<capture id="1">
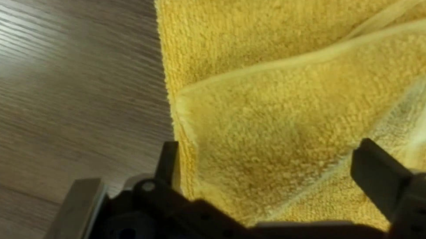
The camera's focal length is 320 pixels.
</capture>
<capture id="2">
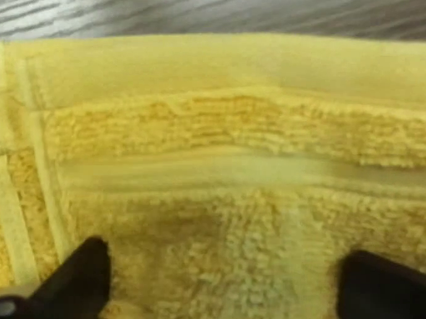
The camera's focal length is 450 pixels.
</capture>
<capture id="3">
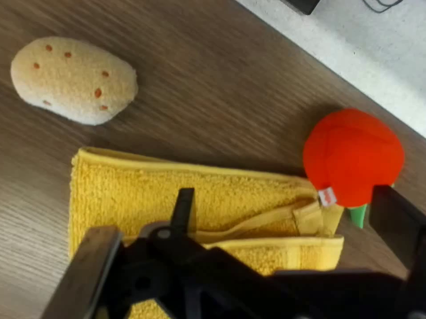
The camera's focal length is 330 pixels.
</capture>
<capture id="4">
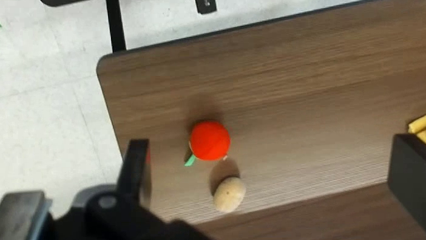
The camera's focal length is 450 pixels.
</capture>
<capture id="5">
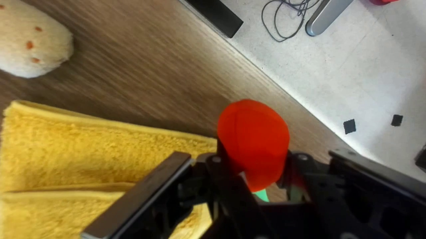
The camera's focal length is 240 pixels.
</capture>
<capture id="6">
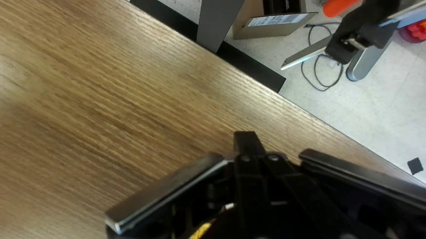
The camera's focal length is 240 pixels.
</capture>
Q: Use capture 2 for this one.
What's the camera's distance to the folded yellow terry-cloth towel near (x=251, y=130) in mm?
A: 137 millimeters
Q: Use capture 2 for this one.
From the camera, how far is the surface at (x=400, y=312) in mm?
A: 125 millimeters
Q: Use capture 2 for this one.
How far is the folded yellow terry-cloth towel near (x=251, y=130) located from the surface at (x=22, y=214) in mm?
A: 76 millimeters
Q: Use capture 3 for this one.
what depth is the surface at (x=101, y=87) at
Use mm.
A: 170 millimeters
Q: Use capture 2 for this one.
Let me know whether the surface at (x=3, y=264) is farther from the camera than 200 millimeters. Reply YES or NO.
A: NO
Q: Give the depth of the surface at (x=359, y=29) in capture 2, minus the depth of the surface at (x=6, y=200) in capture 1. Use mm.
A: -131 millimeters
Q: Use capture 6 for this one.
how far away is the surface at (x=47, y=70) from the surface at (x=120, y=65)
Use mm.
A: 52 millimeters
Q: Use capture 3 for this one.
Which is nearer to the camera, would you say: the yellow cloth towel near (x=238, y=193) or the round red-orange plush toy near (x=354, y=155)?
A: the round red-orange plush toy
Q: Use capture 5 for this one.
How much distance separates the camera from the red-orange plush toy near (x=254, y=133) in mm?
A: 137 millimeters
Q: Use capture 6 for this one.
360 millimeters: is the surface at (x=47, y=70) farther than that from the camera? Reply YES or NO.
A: NO
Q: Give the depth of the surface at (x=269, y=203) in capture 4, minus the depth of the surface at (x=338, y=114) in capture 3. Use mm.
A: 536 millimeters
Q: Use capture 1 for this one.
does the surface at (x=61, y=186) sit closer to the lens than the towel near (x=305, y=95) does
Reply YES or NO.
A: NO
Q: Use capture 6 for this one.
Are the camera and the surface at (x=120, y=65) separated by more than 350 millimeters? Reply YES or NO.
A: NO
